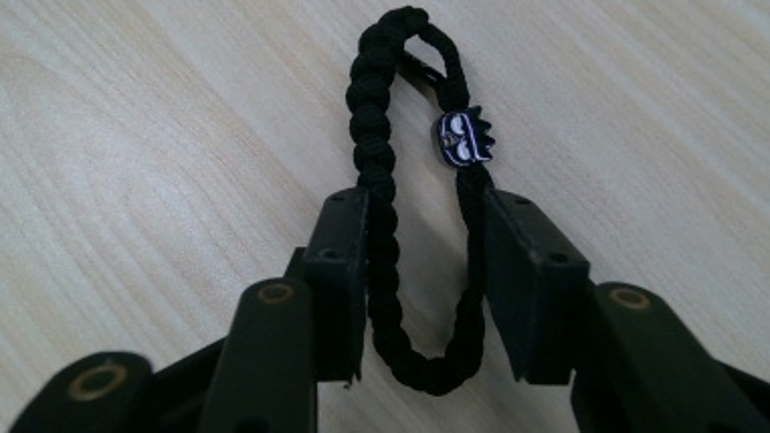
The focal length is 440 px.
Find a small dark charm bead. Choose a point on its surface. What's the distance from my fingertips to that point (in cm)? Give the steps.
Where the fingertips would meet: at (416, 215), depth ≈ 11.2 cm
Small dark charm bead: at (465, 138), depth ≈ 9.3 cm
Forward = object depth − fingertip depth = 9.3 − 11.2 = -1.9 cm
Right of the fingertips ≈ 0.9 cm
Down from the fingertips ≈ -1.7 cm
Total distance = √(forward² + right² + down²) = √((-1.9)² + 0.9² + (-1.7)²) = 2.7 cm
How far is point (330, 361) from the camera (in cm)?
7.2
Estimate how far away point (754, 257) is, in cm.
11.5
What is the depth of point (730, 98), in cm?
11.9
